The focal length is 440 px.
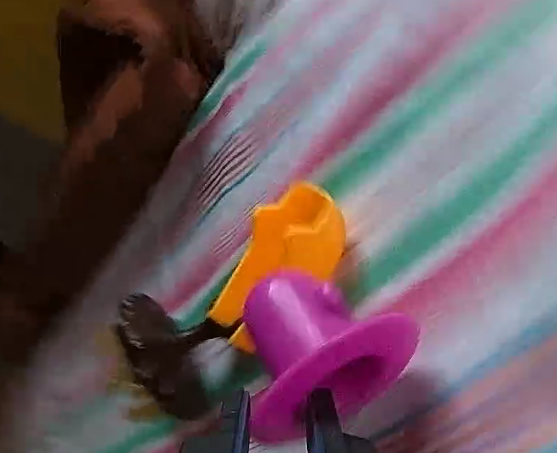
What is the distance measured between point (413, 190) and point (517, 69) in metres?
0.057

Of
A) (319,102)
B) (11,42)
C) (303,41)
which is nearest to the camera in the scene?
(319,102)

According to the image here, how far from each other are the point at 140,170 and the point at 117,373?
0.146 metres

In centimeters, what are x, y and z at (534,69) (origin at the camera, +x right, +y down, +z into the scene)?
(8.3, -5.4, 12.1)

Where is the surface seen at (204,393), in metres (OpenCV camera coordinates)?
(-0.035, 0.078, 0.196)

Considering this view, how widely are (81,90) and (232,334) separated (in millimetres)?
367

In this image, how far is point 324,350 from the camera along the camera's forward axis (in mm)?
99

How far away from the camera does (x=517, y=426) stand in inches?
3.68

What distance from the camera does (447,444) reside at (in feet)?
0.348

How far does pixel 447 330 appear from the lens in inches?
4.72

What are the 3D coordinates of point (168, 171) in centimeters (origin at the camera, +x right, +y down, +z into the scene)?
(-7.6, -3.9, 30.0)

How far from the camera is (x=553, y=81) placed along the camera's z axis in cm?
11.5

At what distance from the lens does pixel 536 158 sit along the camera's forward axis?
114mm

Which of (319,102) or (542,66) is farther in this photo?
(319,102)

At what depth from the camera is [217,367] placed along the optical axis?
19.5 cm

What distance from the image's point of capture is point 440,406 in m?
0.112

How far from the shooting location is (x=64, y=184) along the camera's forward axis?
30.7cm

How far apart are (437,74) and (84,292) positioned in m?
0.344

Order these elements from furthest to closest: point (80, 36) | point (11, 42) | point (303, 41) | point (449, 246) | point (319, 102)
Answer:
point (11, 42) → point (80, 36) → point (303, 41) → point (319, 102) → point (449, 246)

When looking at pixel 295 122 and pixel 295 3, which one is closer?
pixel 295 122

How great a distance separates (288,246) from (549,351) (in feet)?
0.316

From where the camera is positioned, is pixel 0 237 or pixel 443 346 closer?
pixel 443 346

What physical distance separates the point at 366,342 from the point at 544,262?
0.179ft
